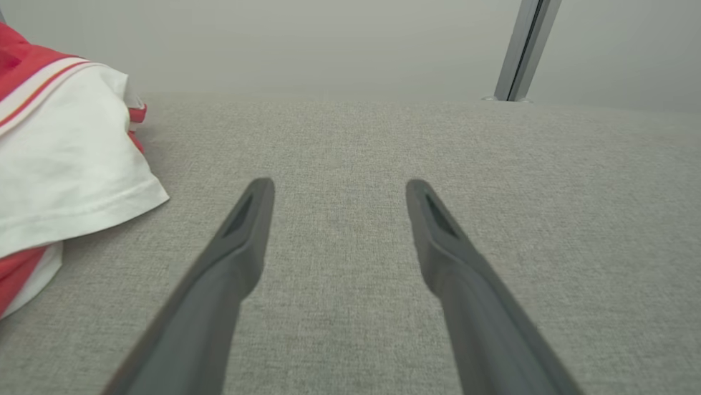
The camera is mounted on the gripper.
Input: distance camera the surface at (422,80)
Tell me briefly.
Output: The camera is 66.7cm from the surface at (422,80).
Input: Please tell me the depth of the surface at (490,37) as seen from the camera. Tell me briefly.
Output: 60.4cm.
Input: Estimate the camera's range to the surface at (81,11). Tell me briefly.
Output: The surface at (81,11) sits about 61.2cm away.
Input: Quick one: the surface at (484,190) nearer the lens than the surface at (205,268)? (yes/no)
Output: no
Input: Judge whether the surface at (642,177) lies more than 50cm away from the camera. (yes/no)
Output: no
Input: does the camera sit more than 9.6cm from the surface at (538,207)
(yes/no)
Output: yes
